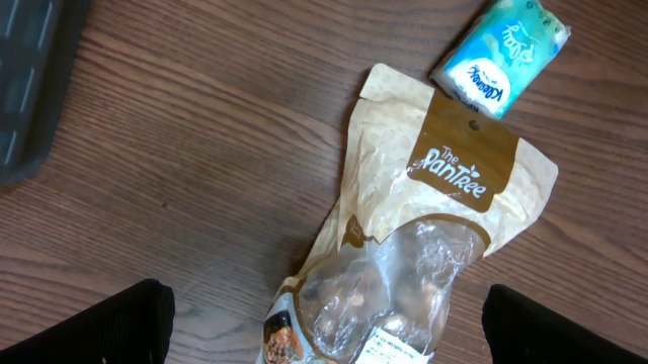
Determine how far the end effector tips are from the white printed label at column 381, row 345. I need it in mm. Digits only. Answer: 145
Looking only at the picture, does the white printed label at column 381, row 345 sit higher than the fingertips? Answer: no
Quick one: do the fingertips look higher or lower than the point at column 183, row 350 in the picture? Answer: higher
